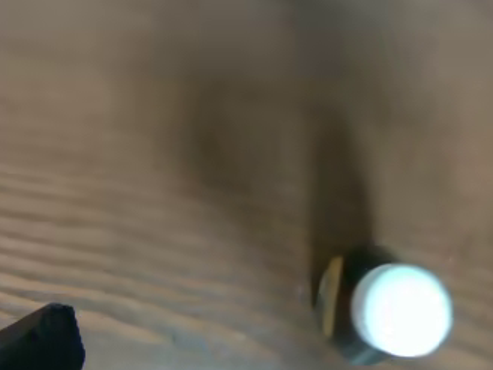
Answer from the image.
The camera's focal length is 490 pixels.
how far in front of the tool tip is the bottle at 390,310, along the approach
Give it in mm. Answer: Approximately 51 mm.
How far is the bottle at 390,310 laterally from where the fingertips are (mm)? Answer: Right: 31 mm.
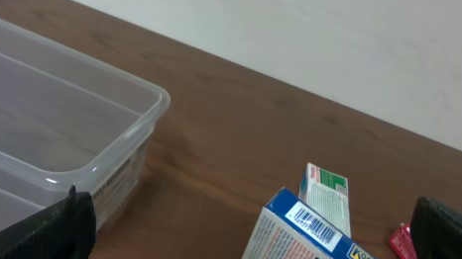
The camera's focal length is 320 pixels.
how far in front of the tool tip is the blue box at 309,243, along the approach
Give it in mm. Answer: Approximately 66 mm.
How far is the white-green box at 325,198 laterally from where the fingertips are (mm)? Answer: Right: 76 mm.
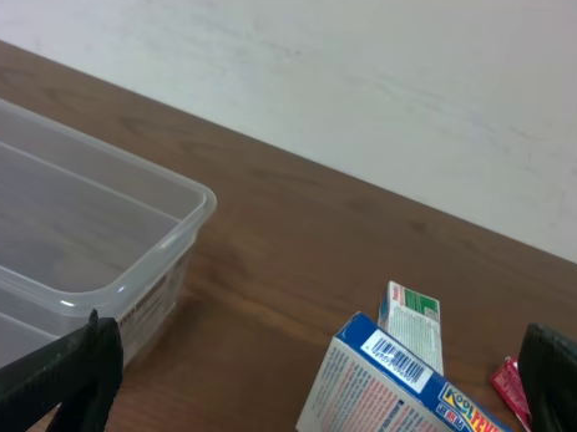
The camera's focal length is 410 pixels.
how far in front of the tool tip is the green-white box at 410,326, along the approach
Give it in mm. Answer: Approximately 193 mm.
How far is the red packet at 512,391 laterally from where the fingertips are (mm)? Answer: Right: 158 mm.
